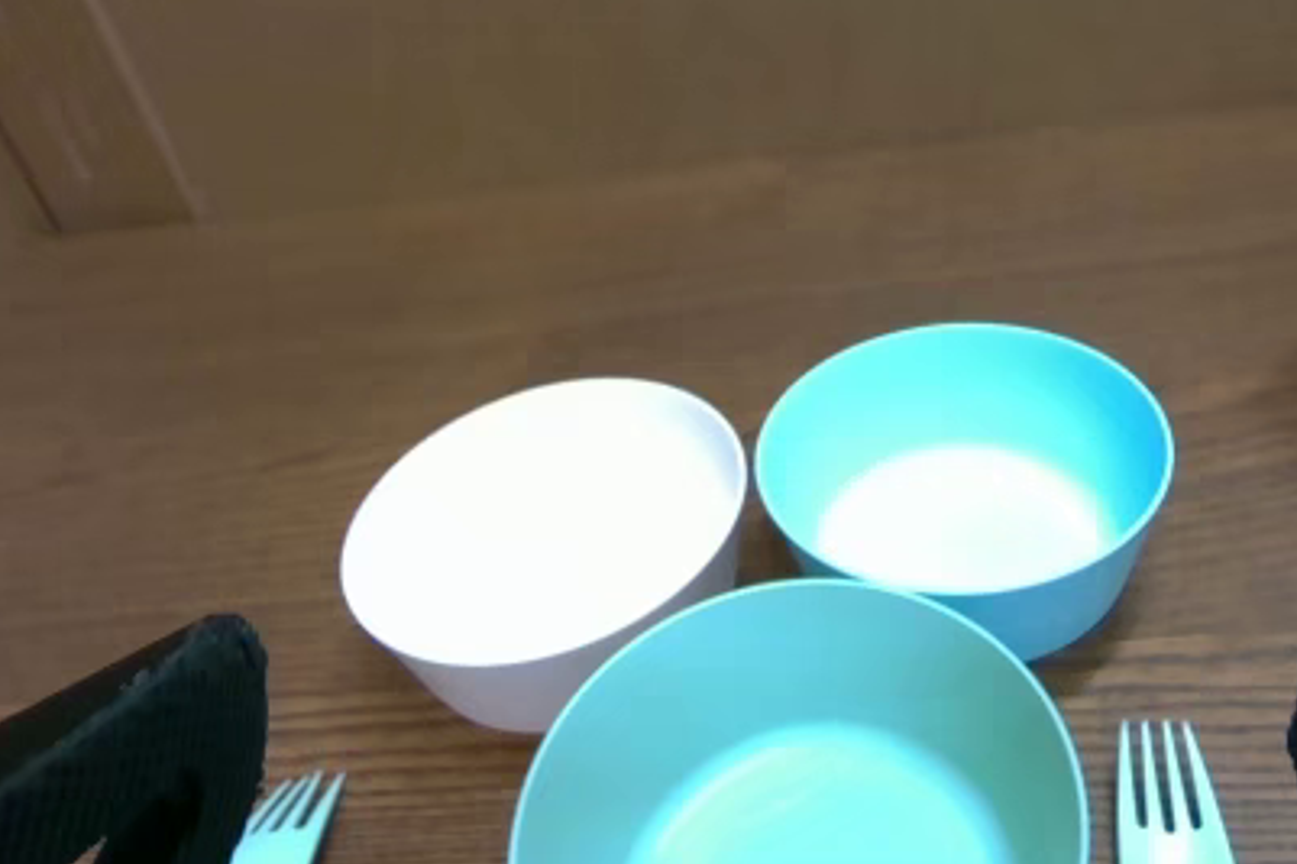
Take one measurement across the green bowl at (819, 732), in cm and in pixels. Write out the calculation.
Physical span ≈ 11.4 cm
Edges: (551, 728), (1065, 728)
Apparent span = 1065 − 551 = 514 px
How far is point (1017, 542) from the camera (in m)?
0.33
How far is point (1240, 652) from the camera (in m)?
0.29
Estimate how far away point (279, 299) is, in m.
0.55
